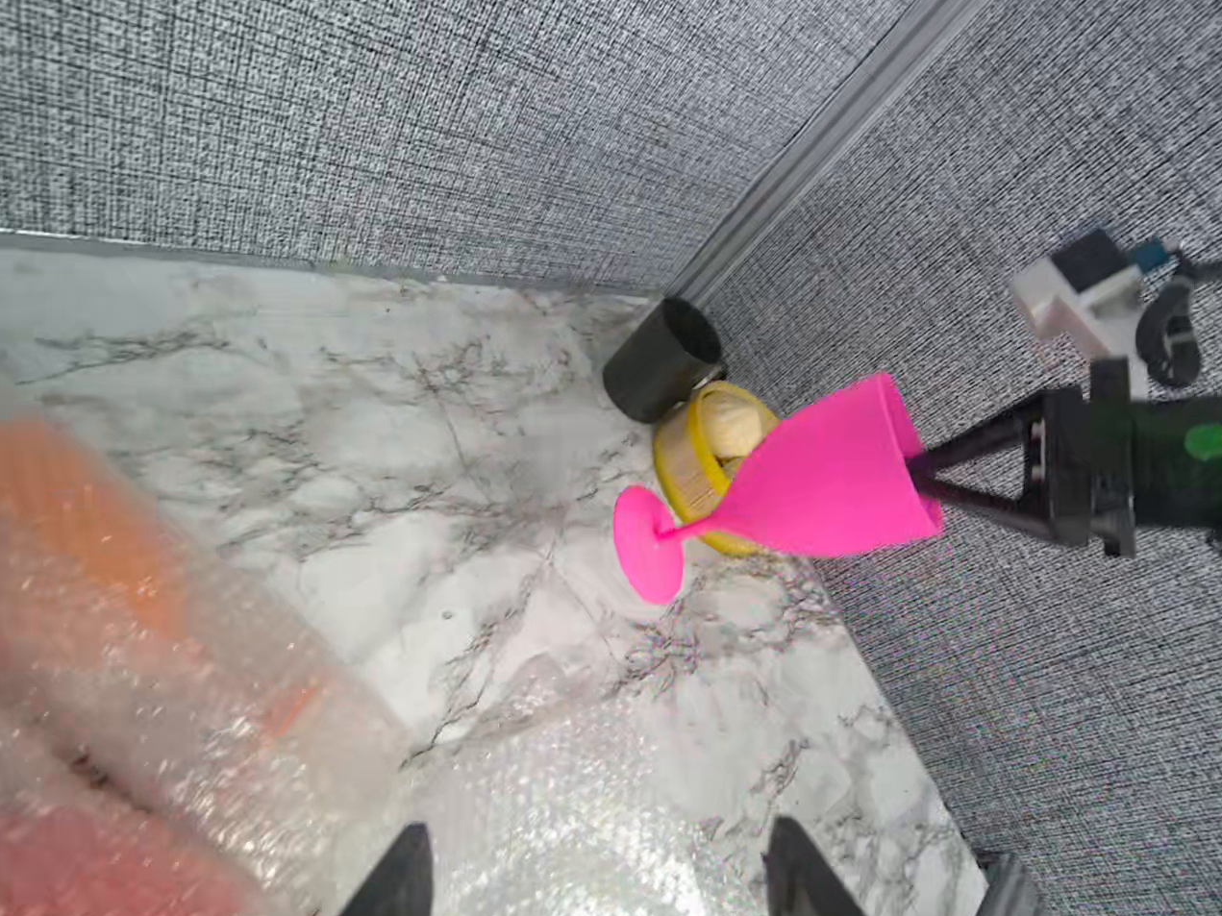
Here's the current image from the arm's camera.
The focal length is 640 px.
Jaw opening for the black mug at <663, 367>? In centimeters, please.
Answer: The black mug at <663, 367>: about 8.0cm.
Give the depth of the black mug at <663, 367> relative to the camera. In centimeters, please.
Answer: Close to 61.0cm.
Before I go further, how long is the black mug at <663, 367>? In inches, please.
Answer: Roughly 4.8in at its longest.
